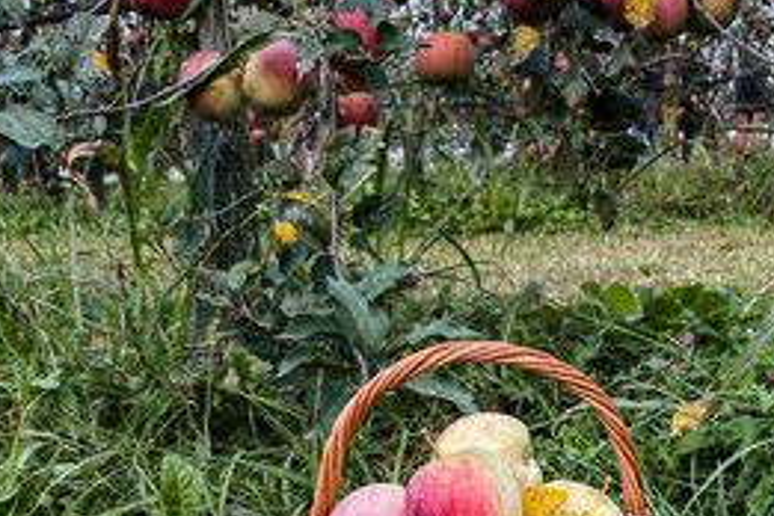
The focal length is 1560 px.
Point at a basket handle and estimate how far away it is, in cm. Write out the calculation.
Location: (458, 357)
Edge pixels: (336, 419), (615, 407)
Span in pixels = sqrt((615 - 336)**2 + (419 - 407)**2) = 279 px
Real span ~ 16.7 cm
Depth = focal length * real span / span in pixels = 1560 * 16.7 / 279 = 93.4 cm
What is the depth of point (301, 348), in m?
1.111
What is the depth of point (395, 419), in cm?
131.0
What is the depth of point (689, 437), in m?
1.186
